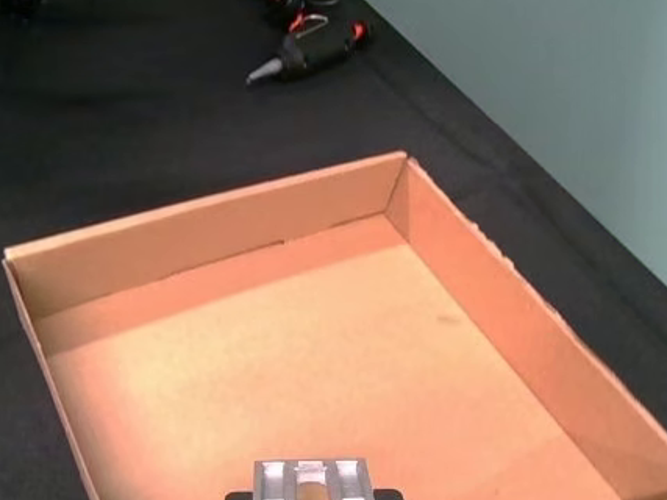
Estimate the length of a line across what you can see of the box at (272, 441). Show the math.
Real size ≈ 21.2 cm
Endpoints: (88, 489), (595, 358)
Size in pixels = √((595 − 88)² + (489 − 358)²) = 524 px
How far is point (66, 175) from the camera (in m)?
0.323
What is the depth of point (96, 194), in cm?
31.9
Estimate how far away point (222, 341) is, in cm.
27.6
